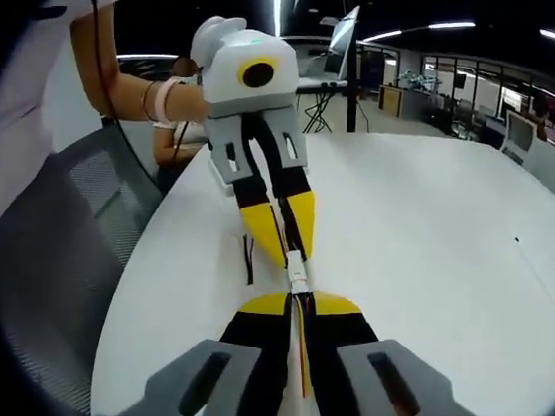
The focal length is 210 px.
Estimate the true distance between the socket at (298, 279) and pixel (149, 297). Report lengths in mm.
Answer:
173 millimeters.
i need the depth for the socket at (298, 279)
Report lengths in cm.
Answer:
13.5 centimeters.
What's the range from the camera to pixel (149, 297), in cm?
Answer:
18.6 centimeters.
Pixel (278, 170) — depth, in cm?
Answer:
16.7 centimeters.
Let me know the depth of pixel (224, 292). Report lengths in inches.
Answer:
7.7 inches.
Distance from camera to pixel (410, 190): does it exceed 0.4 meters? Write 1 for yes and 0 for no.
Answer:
0
